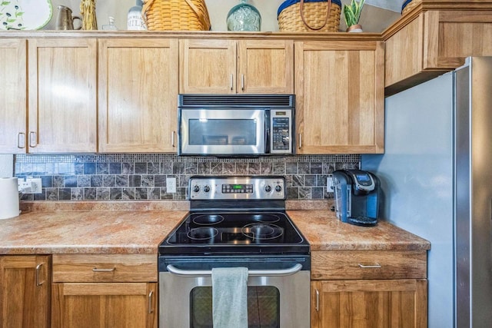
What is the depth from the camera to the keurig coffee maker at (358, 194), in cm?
143.9
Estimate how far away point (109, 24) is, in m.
1.620
